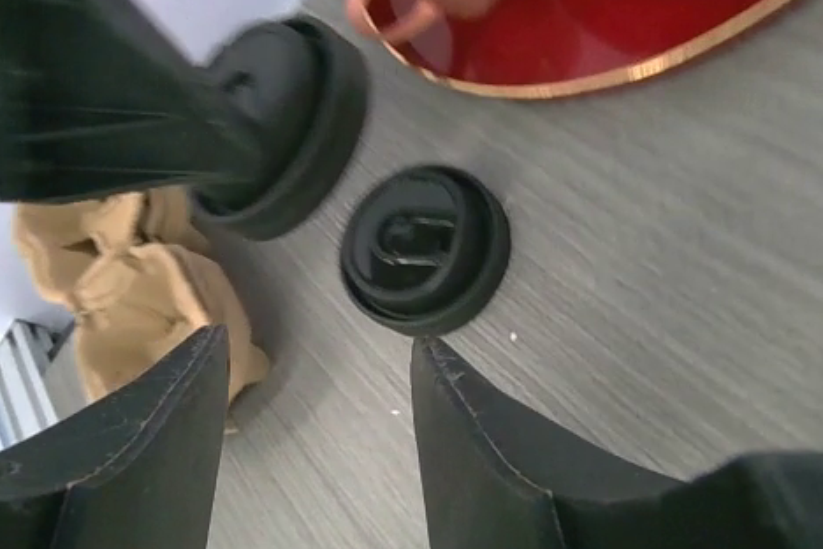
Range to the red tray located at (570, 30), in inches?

Maybe 13.8 inches.

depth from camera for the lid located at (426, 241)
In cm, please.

Roughly 33.6 centimeters.

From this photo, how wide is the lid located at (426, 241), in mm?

Roughly 85 millimeters.

